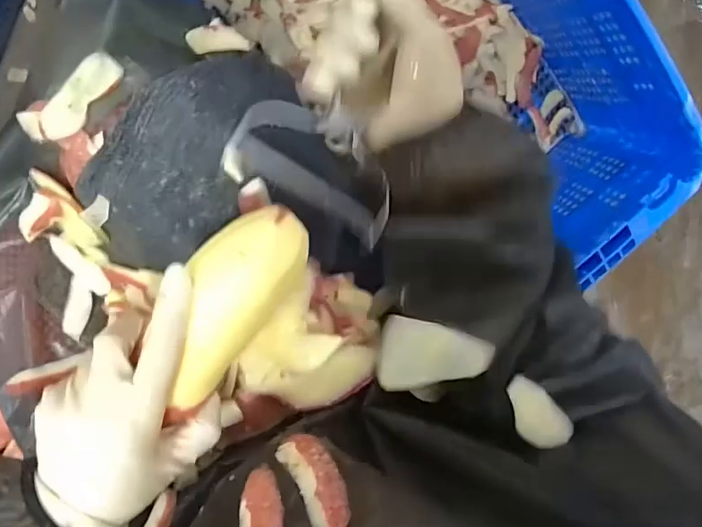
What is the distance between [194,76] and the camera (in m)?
0.338

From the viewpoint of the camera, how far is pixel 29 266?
1.187 ft

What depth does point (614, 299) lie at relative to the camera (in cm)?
92.0

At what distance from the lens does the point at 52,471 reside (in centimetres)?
25.2

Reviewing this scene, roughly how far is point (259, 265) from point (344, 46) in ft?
0.405

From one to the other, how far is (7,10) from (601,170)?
0.855m

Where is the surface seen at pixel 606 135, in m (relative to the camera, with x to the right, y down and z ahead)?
(0.378, -0.181, 0.720)

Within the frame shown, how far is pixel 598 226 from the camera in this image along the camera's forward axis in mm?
571

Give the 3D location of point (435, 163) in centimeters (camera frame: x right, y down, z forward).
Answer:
(4.5, -5.1, 28.2)

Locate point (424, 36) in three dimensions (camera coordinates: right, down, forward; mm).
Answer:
(44, -119, 274)

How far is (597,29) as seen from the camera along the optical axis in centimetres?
55.3

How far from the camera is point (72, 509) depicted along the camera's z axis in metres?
0.247

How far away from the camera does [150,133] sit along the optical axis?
1.030 ft

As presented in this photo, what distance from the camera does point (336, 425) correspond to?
333 mm
